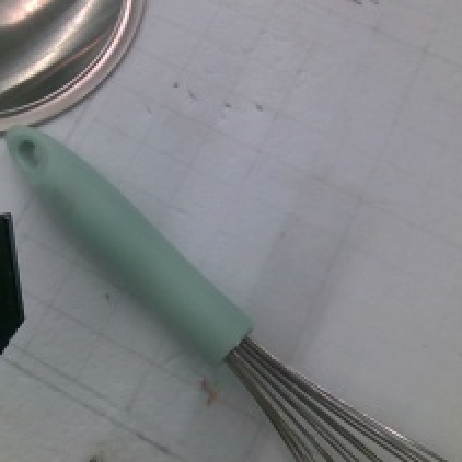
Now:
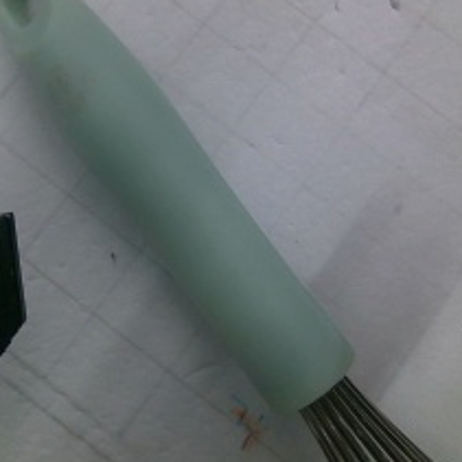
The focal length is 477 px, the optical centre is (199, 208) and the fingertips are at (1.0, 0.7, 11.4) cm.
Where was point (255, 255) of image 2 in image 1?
[187, 277]
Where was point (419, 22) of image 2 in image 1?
[276, 116]
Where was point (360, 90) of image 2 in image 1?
[246, 165]
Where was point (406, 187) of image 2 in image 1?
[285, 220]
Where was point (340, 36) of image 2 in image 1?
[228, 133]
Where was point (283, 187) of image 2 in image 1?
[207, 234]
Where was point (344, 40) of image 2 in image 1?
[231, 135]
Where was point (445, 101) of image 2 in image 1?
[301, 162]
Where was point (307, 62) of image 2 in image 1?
[209, 154]
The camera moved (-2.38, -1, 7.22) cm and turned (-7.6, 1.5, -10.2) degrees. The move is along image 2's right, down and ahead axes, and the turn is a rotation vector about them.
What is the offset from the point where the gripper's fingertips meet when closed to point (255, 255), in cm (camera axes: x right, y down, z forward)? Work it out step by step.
Same point in image 1: (187, 277)
Lens distortion: small
With the camera's turn undone = (187, 277) rotated by (7.6, -1.5, 10.2) degrees = (168, 209)
Disparity in x = 168 − 255 = -87 px
Pixels from centre = 168 − 199 = -31 px
Depth = (focal length × move right − pixels from centre × move ahead) / disparity = (477 × (-2.38) − (-31) × 7.22) / (-87) = (-1135.26 − (-223.82)) / (-87) = -911.44 / (-87) = 10.5 cm
Right of the camera = (x − centre x) × depth / focal length = (255 − 199) × 10.5 / 477 = 1.2 cm
Down from the camera = (y − centre y) × depth / focal length = (255 − 208) × 10.5 / 477 = 1.0 cm
Offset = (right, down, depth) − fingertips = (1.2, 1.0, 10.5) − (1.0, 0.7, 11.4) = (0.2, 0.3, -0.9) cm
Between the fingers? yes
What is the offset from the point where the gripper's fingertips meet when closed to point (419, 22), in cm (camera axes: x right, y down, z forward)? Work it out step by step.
Same point in image 1: (276, 116)
Lens distortion: small
With the camera's turn undone = (276, 116) rotated by (7.6, -1.5, 10.2) degrees = (287, 64)
Disparity in x = 287 − 419 = -132 px
Pixels from centre = 287 − 199 = 88 px
Depth = (focal length × move right − pixels from centre × move ahead) / disparity = (477 × (-2.38) − 88 × 7.22) / (-132) = (-1135.26 − 635.36) / (-132) = -1770.62 / (-132) = 13.4 cm
Right of the camera = (x − centre x) × depth / focal length = (419 − 199) × 13.4 / 477 = 6.2 cm
Down from the camera = (y − centre y) × depth / focal length = (22 − 208) × 13.4 / 477 = -5.2 cm
Offset = (right, down, depth) − fingertips = (6.2, -5.2, 13.4) − (1.0, 0.7, 11.4) = (5.2, -5.9, 2.0) cm
Between the fingers? no
